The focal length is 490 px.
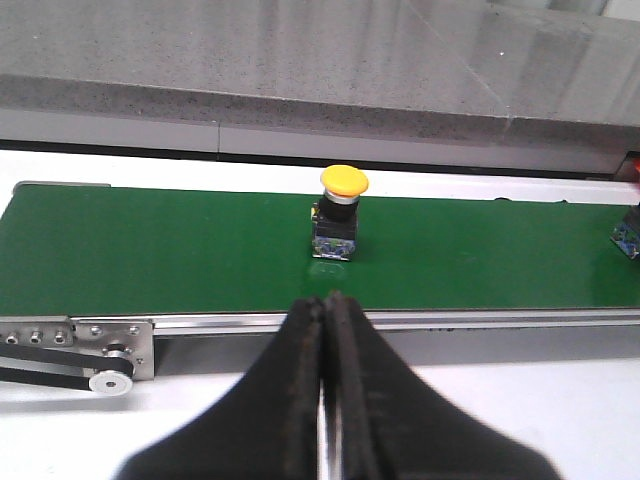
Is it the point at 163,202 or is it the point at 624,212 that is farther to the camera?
the point at 624,212

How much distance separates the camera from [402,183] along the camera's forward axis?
0.651m

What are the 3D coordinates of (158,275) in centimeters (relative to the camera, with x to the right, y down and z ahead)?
(-12.2, 4.3, 37.1)

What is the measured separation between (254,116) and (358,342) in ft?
1.727

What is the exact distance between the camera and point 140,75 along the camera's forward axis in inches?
22.47

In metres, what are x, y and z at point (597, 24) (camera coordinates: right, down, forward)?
(0.639, -0.446, 1.141)

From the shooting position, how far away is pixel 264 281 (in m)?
0.381

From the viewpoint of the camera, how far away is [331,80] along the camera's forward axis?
64.5 centimetres

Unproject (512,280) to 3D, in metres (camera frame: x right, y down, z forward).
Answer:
(0.164, 0.054, 0.422)

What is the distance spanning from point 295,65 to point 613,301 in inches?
18.42

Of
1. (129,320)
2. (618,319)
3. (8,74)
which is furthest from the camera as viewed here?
(8,74)

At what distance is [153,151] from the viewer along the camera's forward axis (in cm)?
61.7

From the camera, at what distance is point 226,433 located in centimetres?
6.4

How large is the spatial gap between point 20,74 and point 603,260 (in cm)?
62.0

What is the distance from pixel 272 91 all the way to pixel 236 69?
0.071 m

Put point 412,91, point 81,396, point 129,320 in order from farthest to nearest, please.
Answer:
point 412,91
point 81,396
point 129,320

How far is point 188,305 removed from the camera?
352 millimetres

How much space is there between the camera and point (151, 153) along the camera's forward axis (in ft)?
2.031

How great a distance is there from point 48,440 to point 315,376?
1.082 feet

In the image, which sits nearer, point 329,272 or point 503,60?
point 329,272

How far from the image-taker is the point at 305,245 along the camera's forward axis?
421mm

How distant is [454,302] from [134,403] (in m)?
0.254

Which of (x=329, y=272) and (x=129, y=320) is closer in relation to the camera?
(x=129, y=320)
